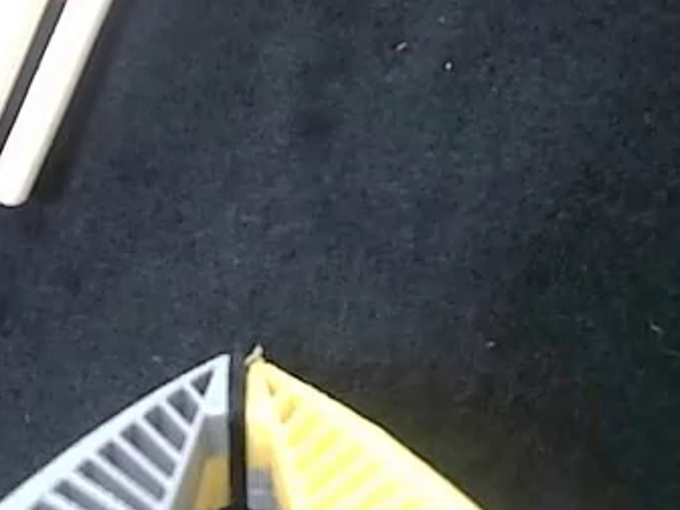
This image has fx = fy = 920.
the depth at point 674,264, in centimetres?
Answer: approx. 14.6 centimeters
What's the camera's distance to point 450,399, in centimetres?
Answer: approx. 14.7 centimeters
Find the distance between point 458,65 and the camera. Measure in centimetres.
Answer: approx. 15.0 centimeters
